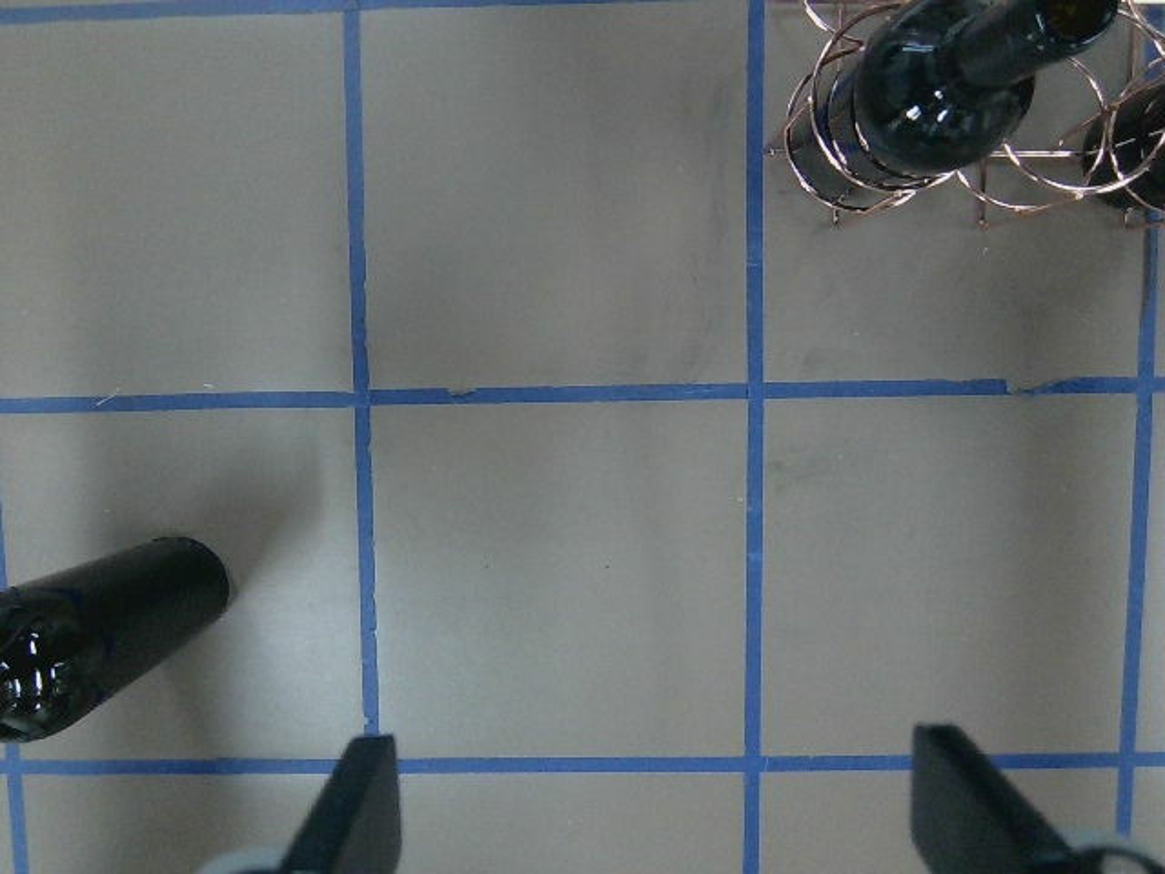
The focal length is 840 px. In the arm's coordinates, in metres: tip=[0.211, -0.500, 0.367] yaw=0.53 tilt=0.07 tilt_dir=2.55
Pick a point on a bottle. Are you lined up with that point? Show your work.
Bottle: at (91, 627)
Going straight down, the gripper lands at: (626, 511)
Offset right in the image ≈ -0.257 m
Offset up in the image ≈ -0.036 m
Image right, in the arm's axes = (cos(yaw), sin(yaw)) = (cos(0.53), sin(0.53)) = (0.863, 0.506)
Image up, in the arm's axes = (-sin(yaw), cos(yaw)) = (-0.506, 0.863)
Move = offset right × image right + offset up × image up = -0.257 × (0.863, 0.506) + (-0.036) × (-0.506, 0.863) = (-0.204, -0.161) m
Goal = tip + move = (0.211, -0.500) + (-0.204, -0.161) = (0.007, -0.661) m
Length of the move = √((-0.204)² + (-0.161)²) = 0.260 m
Lined up (within 0.02 m)? 0.260 ≥ 0.02, so no
